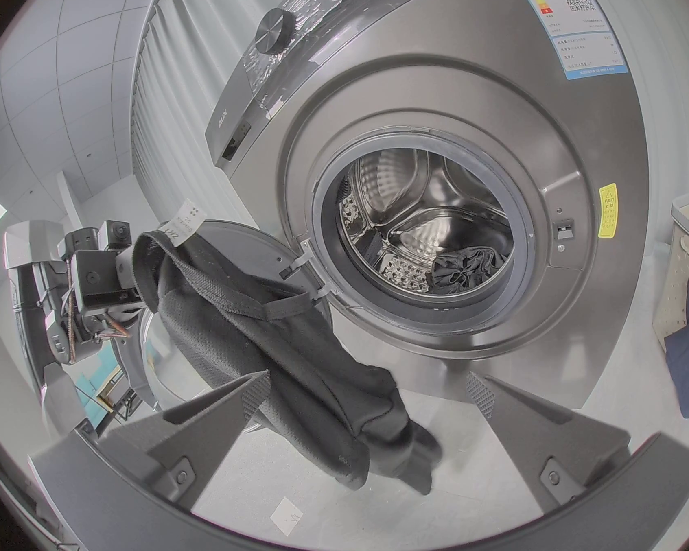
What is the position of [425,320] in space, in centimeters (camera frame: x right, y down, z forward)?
(14.2, 8.1, 35.3)

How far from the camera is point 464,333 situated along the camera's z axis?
303 millimetres

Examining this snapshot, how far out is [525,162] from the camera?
0.443 feet

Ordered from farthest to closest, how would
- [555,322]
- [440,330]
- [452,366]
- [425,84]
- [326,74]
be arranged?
[452,366] → [440,330] → [555,322] → [326,74] → [425,84]

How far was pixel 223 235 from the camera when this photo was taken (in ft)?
1.06

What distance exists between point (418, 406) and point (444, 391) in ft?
0.35

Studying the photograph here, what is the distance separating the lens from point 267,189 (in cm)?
34.5

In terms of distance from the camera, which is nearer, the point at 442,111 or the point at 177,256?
the point at 177,256

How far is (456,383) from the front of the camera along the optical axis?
0.41m

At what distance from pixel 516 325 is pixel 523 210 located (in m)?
0.17

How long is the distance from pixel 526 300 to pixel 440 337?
0.550ft

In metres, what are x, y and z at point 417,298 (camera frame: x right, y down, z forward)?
(0.146, 0.047, 0.408)

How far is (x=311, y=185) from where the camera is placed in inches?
11.62

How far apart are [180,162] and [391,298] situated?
6.941 ft

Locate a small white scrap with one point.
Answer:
(285, 517)

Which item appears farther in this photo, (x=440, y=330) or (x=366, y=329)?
(x=366, y=329)

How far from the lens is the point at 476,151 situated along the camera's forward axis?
15.3cm

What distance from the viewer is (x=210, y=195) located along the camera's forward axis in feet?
4.74
